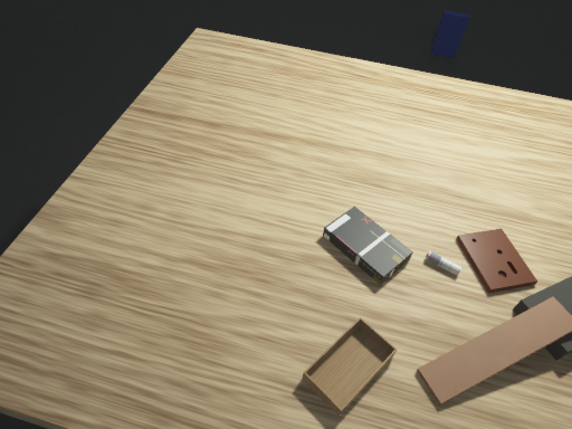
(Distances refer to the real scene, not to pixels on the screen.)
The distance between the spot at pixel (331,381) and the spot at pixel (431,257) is 242 mm.
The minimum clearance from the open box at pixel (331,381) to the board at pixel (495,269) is 180 mm.
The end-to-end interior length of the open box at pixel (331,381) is 102 mm.
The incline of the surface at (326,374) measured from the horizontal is 0 deg.
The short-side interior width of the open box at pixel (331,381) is 55 mm.
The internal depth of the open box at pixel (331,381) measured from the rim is 18 mm.
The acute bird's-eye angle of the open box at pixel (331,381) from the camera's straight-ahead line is 41 deg.
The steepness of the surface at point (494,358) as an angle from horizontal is 9 deg.
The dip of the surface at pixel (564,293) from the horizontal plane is 0 deg.
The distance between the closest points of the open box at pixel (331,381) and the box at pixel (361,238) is 72 mm.
